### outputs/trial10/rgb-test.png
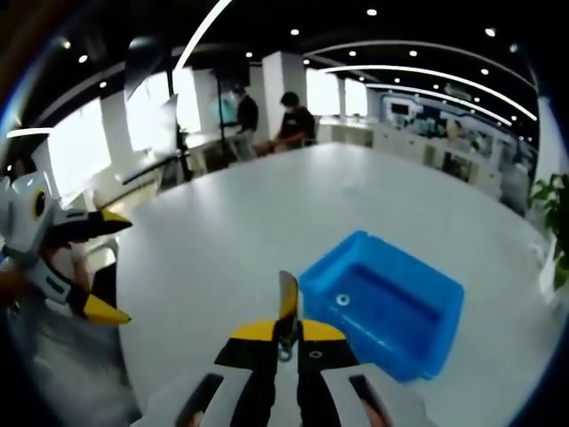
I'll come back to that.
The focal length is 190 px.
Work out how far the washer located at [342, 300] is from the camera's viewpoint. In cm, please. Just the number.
21.4
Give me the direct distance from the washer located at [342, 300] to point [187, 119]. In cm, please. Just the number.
420.9
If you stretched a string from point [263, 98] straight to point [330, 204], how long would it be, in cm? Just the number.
430.7
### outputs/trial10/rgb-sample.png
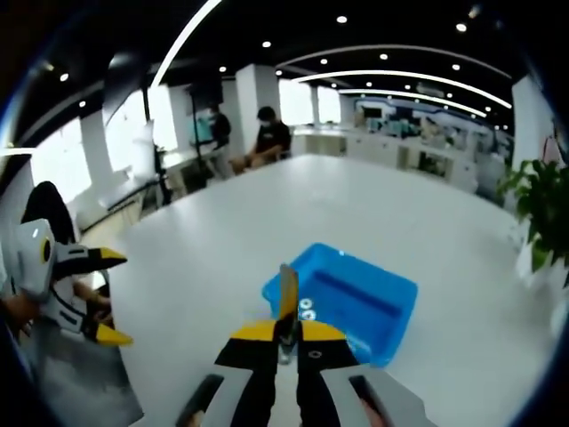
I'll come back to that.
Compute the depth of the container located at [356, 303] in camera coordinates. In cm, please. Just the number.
24.5
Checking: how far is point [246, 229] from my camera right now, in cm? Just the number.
43.8
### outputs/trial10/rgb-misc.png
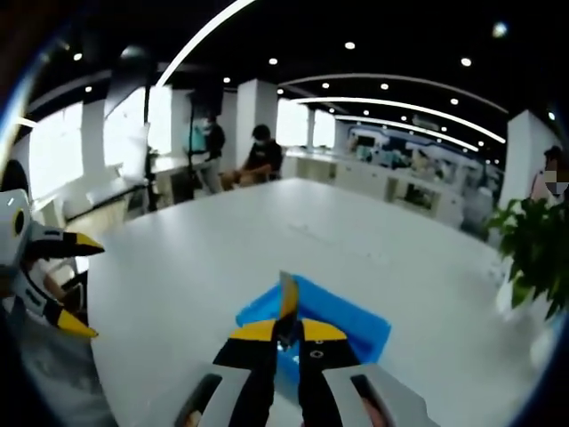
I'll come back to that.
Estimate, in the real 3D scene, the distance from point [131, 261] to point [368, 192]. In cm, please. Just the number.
250.6
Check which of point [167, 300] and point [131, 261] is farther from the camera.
point [131, 261]
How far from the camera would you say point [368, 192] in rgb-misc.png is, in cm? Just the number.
230.6
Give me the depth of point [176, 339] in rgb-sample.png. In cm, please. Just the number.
20.2
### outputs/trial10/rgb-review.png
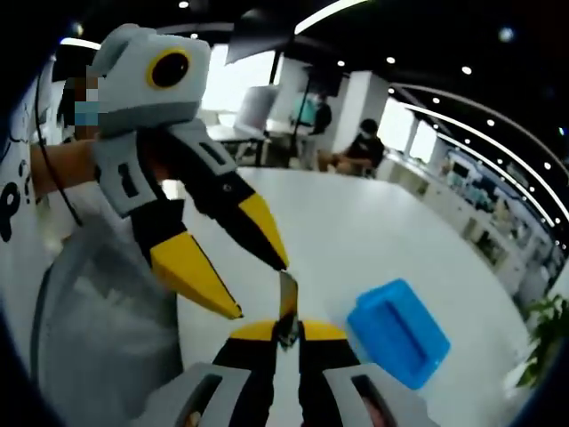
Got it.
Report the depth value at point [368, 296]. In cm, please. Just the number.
25.5
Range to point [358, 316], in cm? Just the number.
24.0
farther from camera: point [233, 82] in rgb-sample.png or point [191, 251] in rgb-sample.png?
point [233, 82] in rgb-sample.png
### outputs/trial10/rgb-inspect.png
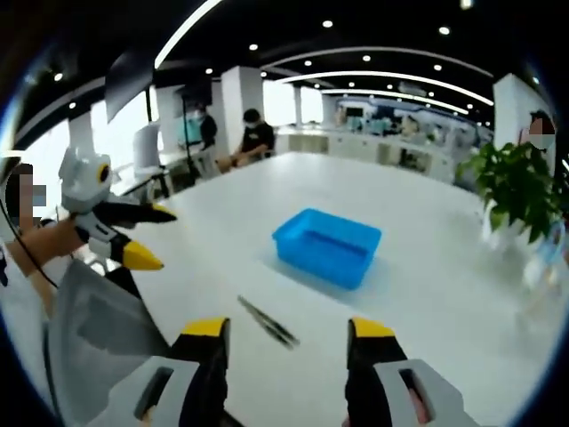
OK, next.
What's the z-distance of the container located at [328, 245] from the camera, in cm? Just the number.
37.7
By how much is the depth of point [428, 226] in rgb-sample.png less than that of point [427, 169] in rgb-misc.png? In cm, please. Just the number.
307.7
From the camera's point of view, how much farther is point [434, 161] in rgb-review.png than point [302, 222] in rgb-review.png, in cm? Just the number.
377.2
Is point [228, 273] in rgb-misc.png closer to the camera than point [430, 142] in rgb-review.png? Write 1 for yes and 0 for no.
1
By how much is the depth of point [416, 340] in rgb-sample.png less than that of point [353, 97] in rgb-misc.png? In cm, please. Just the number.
339.1
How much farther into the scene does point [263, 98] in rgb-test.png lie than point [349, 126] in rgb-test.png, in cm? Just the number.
98.7
